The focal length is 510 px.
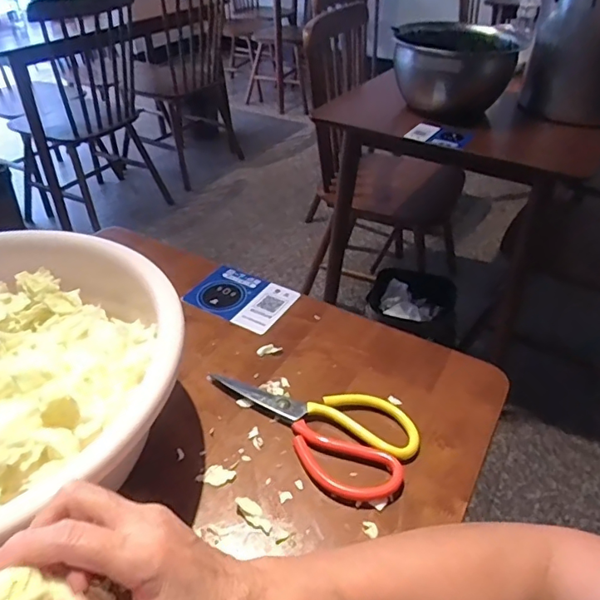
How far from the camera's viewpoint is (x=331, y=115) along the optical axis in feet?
4.991

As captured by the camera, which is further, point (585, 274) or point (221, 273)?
point (585, 274)

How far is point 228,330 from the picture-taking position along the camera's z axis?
587mm

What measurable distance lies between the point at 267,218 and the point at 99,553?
7.704 ft

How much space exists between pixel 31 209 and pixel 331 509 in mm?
2369

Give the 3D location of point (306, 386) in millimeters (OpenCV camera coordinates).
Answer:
(6, 90, 528)

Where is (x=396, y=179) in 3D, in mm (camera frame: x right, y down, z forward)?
(303, -378, 1591)

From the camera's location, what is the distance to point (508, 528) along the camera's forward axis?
1.148 feet

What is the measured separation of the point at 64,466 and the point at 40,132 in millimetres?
1955

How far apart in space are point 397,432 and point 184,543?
0.847ft

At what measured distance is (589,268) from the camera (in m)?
1.391

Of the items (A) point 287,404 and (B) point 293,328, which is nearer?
(A) point 287,404

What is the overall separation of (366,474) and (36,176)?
91.43 inches

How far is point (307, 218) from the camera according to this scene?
2.370 meters

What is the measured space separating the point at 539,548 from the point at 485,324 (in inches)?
54.89

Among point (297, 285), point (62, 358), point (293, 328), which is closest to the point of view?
point (62, 358)

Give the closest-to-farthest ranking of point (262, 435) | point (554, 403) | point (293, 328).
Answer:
point (262, 435) < point (293, 328) < point (554, 403)

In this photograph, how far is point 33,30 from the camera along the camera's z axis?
2.041 metres

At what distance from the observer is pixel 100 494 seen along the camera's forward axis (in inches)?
10.94

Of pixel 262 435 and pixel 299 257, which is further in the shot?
pixel 299 257

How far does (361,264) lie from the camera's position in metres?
2.141

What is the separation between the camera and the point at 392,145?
1165 millimetres

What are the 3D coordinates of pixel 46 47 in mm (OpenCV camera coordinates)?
(-859, -853, 1719)
